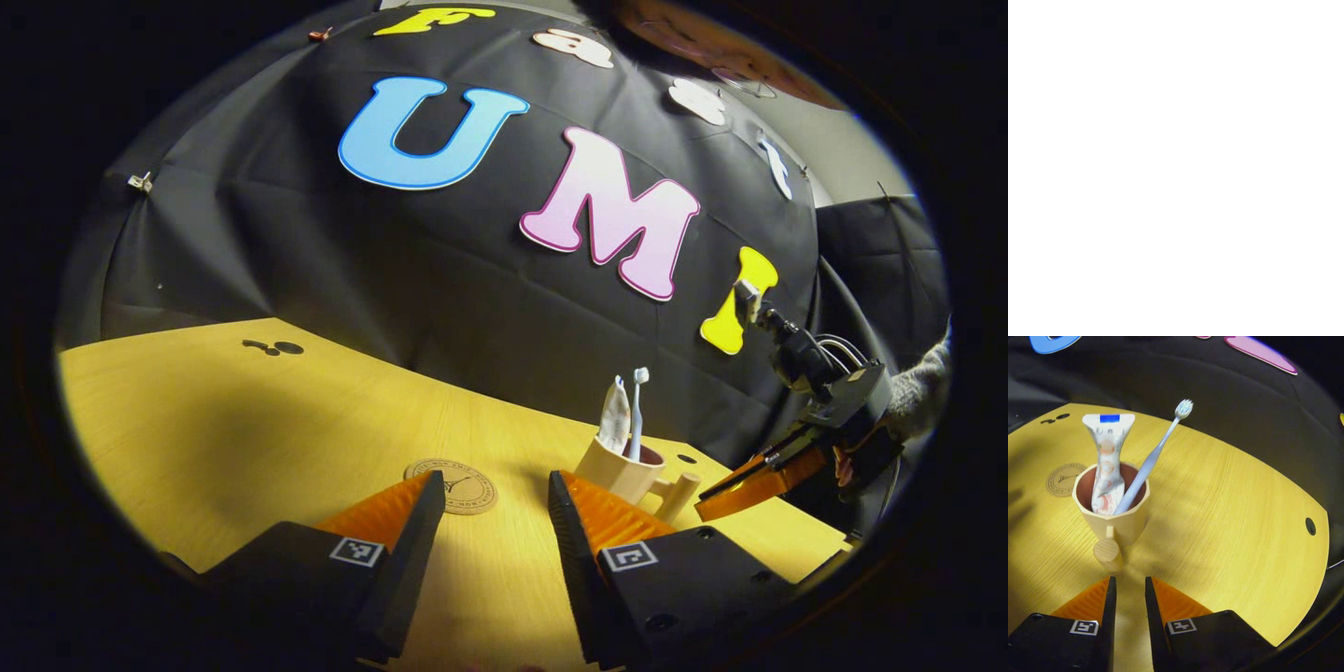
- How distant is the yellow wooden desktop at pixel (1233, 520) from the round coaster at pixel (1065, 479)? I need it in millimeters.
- around 316 millimeters
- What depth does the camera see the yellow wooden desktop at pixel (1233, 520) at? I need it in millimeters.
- around 268 millimeters
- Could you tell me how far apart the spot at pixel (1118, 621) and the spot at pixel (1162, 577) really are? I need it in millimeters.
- around 88 millimeters
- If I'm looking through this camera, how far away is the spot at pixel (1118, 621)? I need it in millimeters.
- around 142 millimeters
